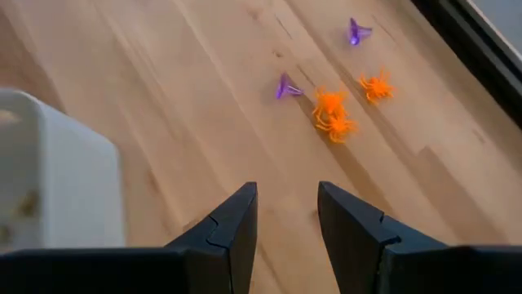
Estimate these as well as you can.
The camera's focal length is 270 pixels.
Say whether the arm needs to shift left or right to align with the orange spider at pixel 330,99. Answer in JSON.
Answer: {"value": "right"}
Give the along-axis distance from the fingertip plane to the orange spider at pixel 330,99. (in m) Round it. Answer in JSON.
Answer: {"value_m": 0.13}
